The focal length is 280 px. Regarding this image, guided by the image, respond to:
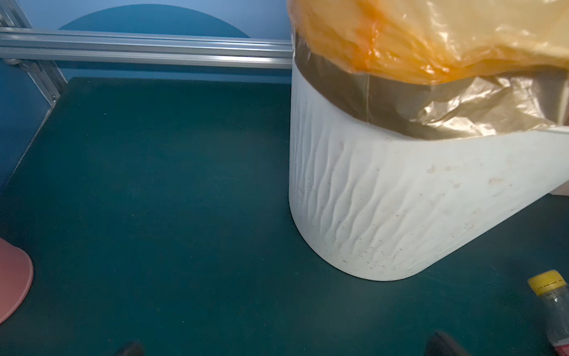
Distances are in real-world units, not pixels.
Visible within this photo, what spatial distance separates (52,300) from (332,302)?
1.001 feet

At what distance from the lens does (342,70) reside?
0.15 m

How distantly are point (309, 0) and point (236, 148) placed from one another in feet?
0.95

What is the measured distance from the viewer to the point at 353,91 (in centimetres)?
15.3

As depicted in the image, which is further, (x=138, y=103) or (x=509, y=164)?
(x=138, y=103)

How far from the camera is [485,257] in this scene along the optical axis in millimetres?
362

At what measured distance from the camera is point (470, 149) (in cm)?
14.7

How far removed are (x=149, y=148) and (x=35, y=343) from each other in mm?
248

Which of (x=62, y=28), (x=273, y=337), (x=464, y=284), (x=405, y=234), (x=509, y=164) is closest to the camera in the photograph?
(x=509, y=164)

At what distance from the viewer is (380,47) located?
5.04 inches

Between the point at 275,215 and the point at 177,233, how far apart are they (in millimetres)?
125

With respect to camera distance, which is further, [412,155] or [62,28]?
[62,28]

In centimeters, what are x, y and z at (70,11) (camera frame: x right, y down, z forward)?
(-32.0, -23.0, 42.0)

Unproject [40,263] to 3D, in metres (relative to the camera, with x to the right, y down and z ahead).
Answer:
(-0.279, 0.090, 0.307)

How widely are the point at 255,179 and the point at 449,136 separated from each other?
0.950 ft

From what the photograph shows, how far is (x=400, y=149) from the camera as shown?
0.541 feet

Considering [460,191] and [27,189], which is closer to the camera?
[460,191]

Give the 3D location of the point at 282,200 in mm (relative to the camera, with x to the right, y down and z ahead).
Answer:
(-4, 30, 382)

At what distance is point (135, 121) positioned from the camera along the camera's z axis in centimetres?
44.0

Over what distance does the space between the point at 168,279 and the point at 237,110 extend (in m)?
0.27

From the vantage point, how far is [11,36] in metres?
0.40

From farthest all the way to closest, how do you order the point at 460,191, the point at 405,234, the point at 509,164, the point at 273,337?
the point at 273,337 > the point at 405,234 > the point at 460,191 > the point at 509,164

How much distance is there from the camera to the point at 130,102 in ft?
1.52
